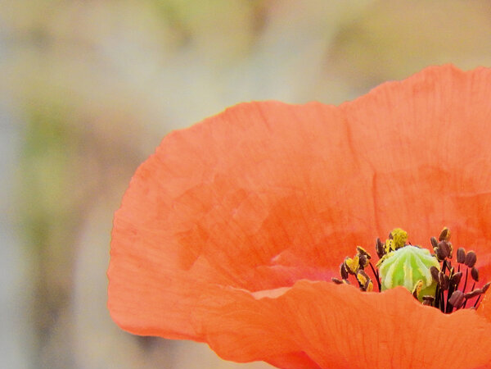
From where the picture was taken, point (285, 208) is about 13.8 centimetres away.
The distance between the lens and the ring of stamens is 13.5 centimetres.
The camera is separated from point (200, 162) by 13.5 centimetres.
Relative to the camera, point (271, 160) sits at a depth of 13.7 centimetres.
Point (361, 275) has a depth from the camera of 14.3 centimetres.
